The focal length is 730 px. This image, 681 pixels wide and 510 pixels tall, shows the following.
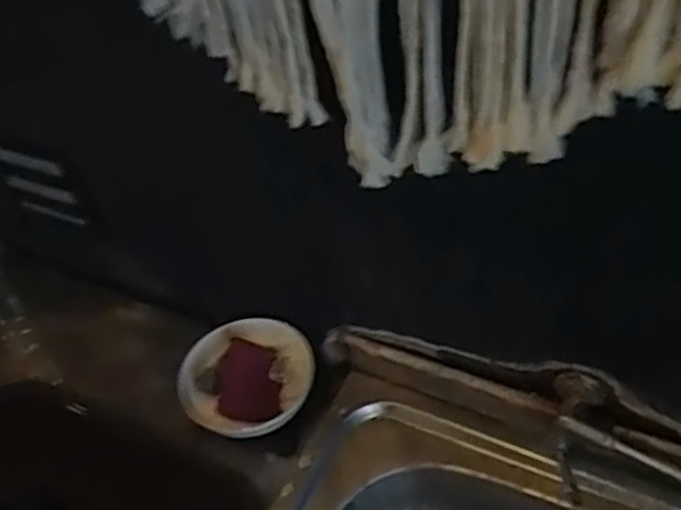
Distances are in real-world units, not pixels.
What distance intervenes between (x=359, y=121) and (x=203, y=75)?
39.0 cm

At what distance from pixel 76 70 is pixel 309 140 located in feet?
1.016

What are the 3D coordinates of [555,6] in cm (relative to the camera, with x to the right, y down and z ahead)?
(11.4, -13.2, 38.0)

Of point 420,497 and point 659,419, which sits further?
point 420,497

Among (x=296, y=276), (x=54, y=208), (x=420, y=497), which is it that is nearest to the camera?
(x=420, y=497)

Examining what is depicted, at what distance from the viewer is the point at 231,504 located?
2.650 ft

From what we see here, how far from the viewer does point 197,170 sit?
97.6cm

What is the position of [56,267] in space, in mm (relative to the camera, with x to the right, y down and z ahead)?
(-396, 17, 1038)

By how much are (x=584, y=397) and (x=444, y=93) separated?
0.370 meters

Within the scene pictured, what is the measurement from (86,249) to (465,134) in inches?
26.32

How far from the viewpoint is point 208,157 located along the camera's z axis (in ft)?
3.117

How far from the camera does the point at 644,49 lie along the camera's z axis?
0.352m

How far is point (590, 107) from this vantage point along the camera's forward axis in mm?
417

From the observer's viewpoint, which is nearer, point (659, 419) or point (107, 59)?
point (659, 419)

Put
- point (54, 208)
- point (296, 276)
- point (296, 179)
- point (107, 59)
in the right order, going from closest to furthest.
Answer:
point (107, 59), point (54, 208), point (296, 179), point (296, 276)

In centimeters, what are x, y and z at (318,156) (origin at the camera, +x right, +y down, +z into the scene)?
(-2.9, -13.5, 99.4)

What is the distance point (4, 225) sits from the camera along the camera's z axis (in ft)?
3.227

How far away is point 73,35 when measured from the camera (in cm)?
70.1

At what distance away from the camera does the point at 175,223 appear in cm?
101.8

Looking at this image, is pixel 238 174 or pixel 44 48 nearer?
pixel 44 48

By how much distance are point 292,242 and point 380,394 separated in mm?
346

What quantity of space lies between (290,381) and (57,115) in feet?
1.313

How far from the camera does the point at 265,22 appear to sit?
0.486m
